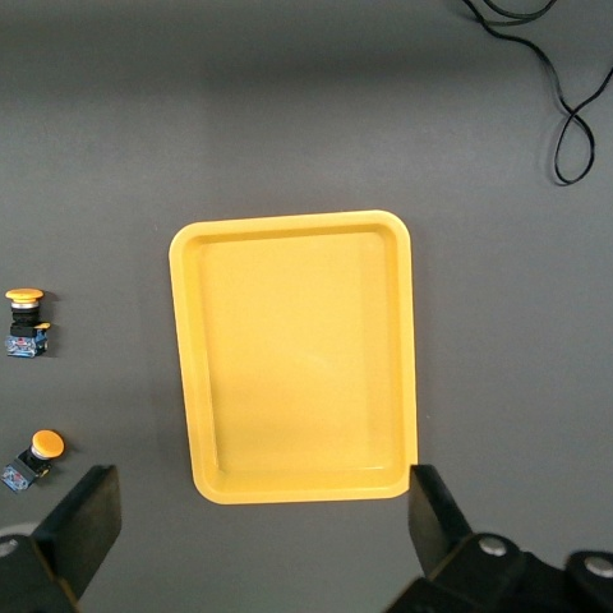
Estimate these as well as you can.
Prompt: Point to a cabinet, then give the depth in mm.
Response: I don't see any cabinet in this image.

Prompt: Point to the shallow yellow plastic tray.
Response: [181, 331]

